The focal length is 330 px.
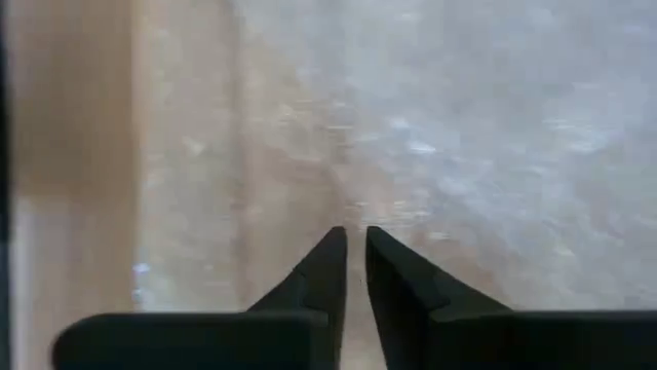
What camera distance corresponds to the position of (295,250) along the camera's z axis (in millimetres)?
133

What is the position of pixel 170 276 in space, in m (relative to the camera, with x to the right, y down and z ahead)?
(-0.062, 0.036, 0.131)

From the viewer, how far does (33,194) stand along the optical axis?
132 millimetres

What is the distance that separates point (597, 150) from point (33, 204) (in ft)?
0.761

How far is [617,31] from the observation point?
14.1cm

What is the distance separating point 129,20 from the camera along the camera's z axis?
13.7 centimetres

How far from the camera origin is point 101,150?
0.133 meters

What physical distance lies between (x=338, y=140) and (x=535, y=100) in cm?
8.5

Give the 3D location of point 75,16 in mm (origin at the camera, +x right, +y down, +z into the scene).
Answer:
(-104, -70, 136)

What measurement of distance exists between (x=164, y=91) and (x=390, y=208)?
10.4 cm

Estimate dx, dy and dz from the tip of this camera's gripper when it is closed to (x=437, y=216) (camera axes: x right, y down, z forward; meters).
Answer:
(0.034, -0.006, 0.026)

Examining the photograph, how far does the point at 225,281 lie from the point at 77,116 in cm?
9.0

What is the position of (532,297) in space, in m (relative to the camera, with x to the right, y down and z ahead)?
(0.083, 0.045, 0.134)

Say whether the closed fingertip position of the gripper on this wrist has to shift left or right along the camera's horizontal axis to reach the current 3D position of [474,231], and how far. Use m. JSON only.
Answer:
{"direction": "right", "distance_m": 0.049}

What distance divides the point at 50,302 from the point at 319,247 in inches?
4.68

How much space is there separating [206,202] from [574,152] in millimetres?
153

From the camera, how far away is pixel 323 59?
0.138 metres

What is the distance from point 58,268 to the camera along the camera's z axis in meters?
0.130

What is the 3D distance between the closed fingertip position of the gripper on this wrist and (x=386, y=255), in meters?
0.027

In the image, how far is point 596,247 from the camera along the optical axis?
136 millimetres

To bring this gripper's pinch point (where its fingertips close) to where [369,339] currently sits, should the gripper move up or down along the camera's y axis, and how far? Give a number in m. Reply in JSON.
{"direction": "down", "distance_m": 0.042}

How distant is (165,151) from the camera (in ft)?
0.439
